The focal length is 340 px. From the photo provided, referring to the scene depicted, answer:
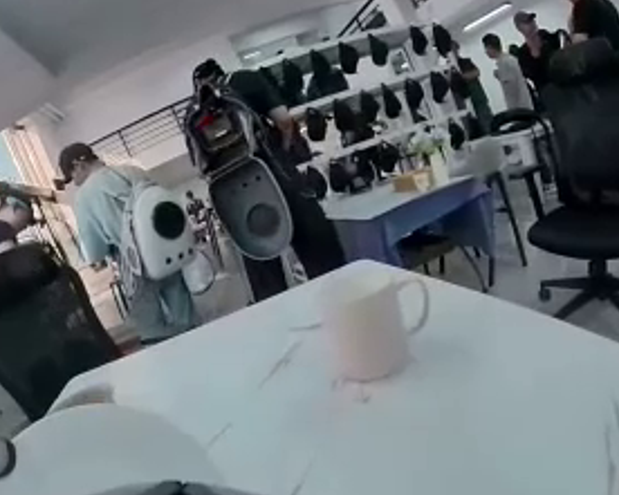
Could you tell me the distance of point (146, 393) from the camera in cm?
43.6

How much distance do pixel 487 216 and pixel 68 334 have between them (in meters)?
2.09

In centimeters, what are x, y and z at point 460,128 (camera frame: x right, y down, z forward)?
(130.6, -100.9, 298.6)

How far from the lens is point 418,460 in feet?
0.75

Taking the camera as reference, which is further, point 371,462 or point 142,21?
point 142,21

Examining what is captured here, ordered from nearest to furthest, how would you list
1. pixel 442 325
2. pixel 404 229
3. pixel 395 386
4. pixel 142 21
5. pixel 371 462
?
pixel 371 462, pixel 395 386, pixel 442 325, pixel 404 229, pixel 142 21

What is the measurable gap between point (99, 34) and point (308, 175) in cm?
227.8

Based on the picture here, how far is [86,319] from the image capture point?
40.59 inches

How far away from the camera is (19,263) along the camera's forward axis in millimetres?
867

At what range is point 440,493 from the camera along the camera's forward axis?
0.639 ft

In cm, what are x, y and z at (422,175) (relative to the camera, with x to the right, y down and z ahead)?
(62.1, -39.3, 195.9)

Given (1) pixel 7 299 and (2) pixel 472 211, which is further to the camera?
(2) pixel 472 211

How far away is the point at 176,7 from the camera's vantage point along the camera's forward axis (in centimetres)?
279.3

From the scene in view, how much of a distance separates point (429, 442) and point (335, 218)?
1.91 m

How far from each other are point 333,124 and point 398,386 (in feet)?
9.21

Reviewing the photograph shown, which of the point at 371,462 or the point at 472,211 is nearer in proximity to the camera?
the point at 371,462

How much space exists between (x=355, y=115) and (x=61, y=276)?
243.4cm

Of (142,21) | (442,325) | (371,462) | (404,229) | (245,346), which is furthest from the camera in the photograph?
(142,21)

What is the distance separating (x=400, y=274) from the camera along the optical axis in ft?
2.02

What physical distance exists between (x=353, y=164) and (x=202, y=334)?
2394 mm

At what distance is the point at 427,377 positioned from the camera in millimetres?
324

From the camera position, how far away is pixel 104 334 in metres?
1.06

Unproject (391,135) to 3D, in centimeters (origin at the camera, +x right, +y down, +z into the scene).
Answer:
(67.2, -89.3, 286.1)
